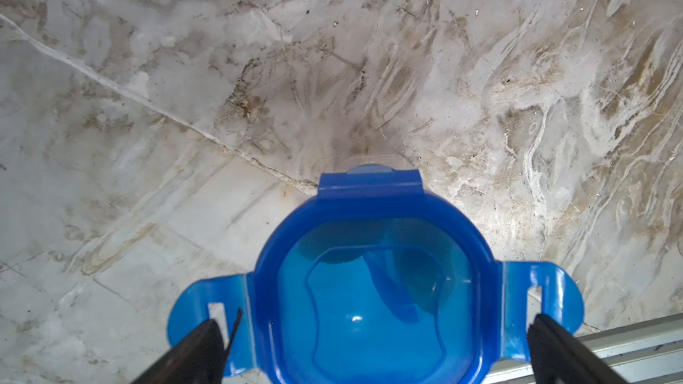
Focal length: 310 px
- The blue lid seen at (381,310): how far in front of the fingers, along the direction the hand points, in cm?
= 0.8
